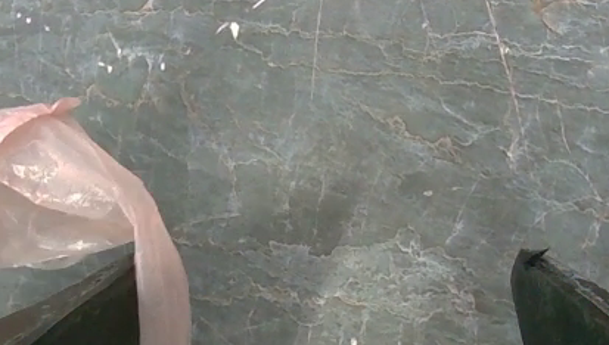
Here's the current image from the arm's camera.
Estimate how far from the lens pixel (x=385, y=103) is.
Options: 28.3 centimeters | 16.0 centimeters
28.3 centimeters

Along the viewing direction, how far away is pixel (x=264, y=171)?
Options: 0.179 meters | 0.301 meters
0.301 meters

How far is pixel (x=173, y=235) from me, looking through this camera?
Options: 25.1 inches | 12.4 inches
12.4 inches

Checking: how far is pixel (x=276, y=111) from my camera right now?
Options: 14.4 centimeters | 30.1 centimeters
30.1 centimeters

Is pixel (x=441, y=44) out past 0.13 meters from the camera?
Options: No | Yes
Yes

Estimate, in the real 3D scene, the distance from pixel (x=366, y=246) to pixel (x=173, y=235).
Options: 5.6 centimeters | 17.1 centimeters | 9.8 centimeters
9.8 centimeters

